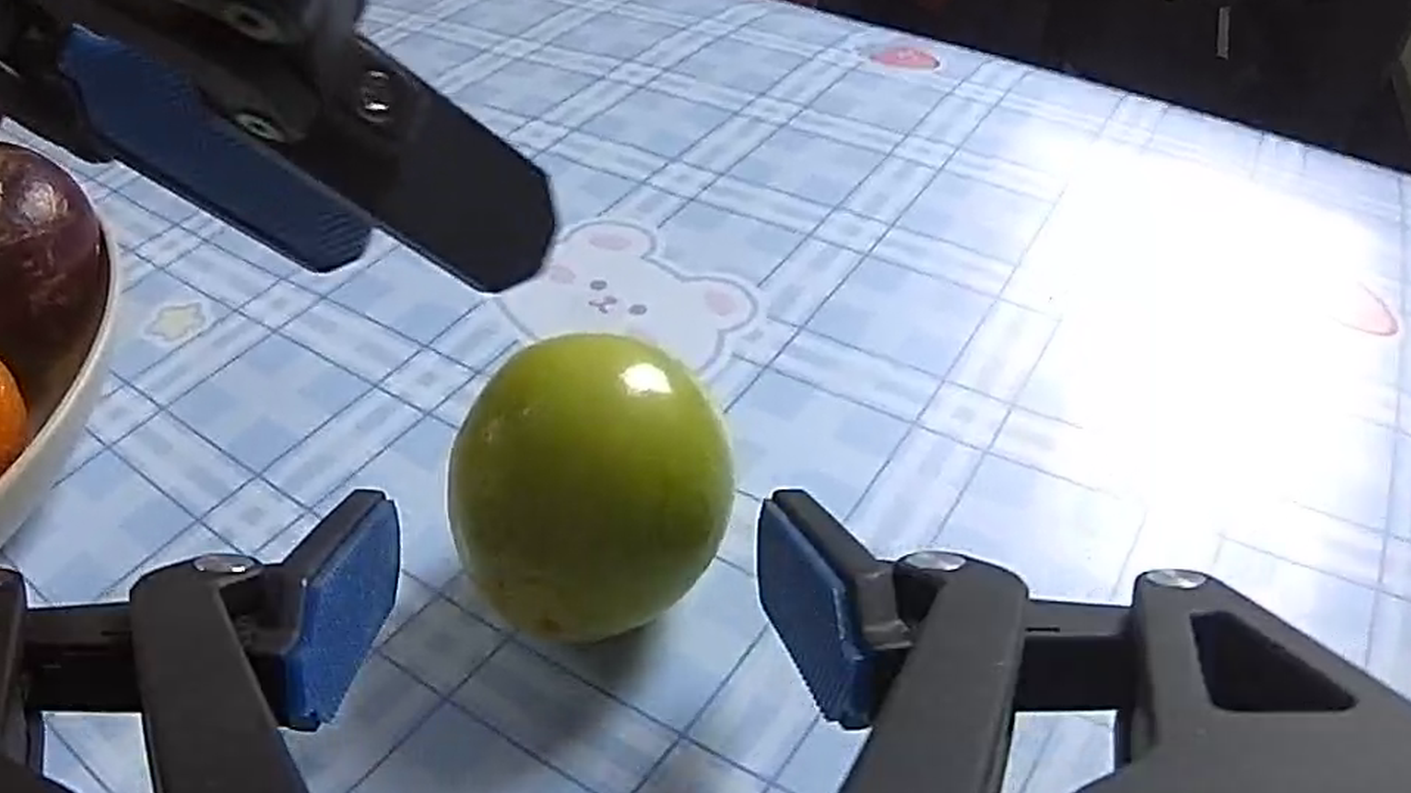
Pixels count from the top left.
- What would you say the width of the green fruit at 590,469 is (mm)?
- 42 mm.
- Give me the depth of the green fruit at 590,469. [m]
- 0.146 m.
